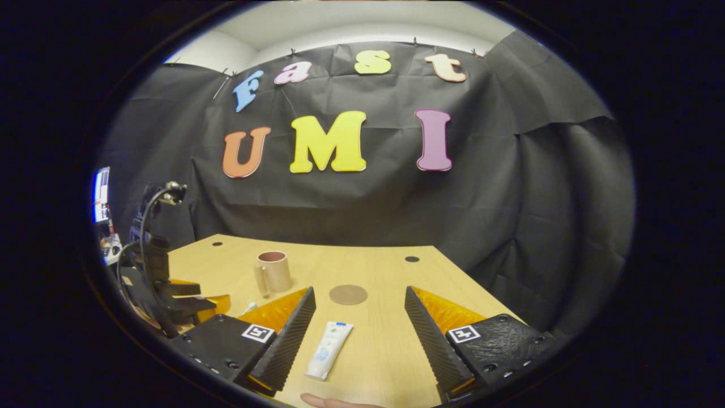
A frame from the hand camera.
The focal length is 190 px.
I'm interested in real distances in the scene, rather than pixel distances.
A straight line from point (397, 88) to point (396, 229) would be 0.77m long.
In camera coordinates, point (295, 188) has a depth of 0.78m.
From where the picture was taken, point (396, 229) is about 0.76m away.
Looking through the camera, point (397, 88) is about 0.70m away.
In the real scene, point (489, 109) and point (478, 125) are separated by 0.16m, point to point.
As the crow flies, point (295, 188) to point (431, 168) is 0.59m.
